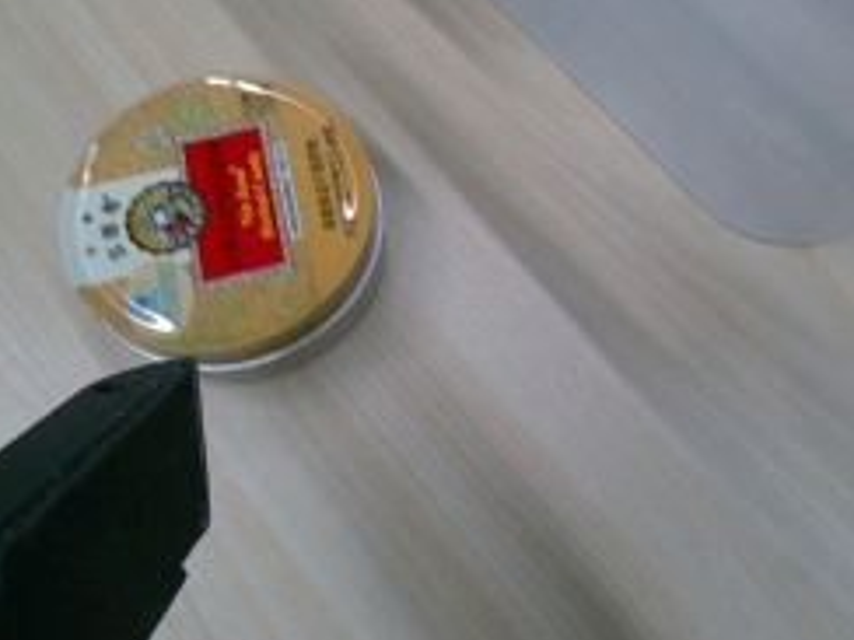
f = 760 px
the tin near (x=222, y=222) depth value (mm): 166
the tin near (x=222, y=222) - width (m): 0.070
